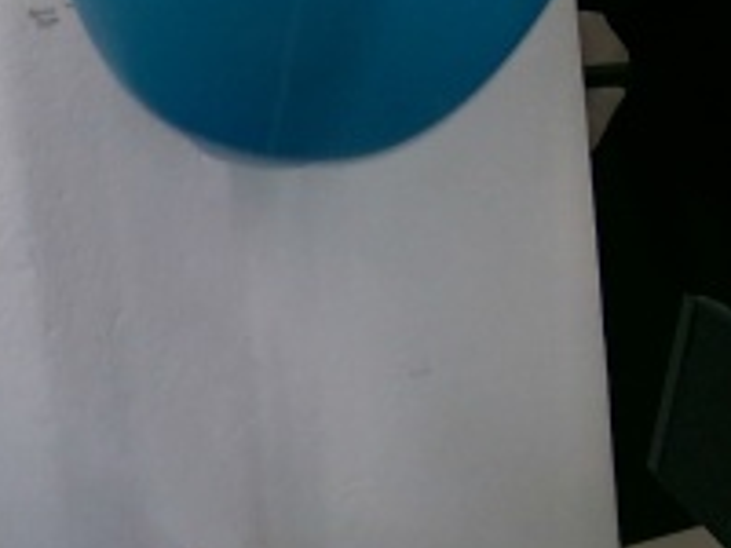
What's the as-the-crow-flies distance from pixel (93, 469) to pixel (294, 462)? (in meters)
0.068 m
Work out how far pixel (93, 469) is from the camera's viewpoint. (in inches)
10.0 in
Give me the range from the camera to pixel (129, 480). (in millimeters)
258 mm
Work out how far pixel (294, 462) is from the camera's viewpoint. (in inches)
10.5 in
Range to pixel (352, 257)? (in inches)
10.3 in
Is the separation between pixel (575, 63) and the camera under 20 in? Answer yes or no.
yes
